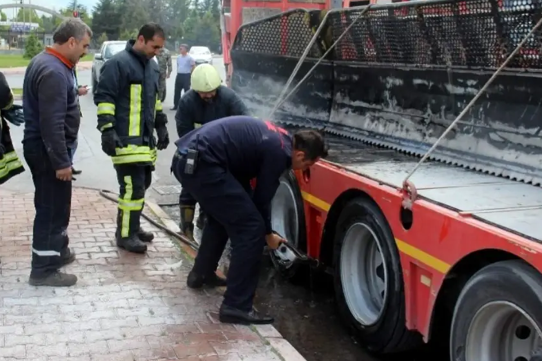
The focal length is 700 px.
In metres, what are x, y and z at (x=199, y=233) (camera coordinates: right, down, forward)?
(-0.68, 0.50, 6.57)

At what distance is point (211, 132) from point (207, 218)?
0.76 meters

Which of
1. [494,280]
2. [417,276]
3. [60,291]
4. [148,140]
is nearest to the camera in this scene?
[494,280]

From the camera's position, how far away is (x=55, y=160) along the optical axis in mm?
4506

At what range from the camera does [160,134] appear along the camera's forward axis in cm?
595

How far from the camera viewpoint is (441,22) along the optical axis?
4.43m

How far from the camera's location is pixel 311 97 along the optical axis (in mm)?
6230

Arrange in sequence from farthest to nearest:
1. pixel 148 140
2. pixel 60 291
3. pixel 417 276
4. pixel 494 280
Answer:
1. pixel 148 140
2. pixel 60 291
3. pixel 417 276
4. pixel 494 280

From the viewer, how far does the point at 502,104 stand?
13.8 ft

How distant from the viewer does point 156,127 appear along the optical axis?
19.7 ft

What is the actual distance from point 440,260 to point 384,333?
844 millimetres

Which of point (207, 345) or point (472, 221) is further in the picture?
point (207, 345)

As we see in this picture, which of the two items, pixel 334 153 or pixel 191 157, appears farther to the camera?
pixel 334 153

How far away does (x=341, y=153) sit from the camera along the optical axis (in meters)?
5.02

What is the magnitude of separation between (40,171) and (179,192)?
3807 millimetres

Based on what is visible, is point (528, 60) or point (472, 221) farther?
point (528, 60)

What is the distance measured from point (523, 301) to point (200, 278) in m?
2.51

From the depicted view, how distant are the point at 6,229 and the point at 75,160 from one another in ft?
13.7

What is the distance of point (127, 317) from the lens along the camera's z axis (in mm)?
4202

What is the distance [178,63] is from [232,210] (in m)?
13.4

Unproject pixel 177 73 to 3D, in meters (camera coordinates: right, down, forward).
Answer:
(-2.36, -2.72, 17.43)

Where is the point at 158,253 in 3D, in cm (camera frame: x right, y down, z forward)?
(-90, 58, 553)

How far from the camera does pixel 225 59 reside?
7757 mm
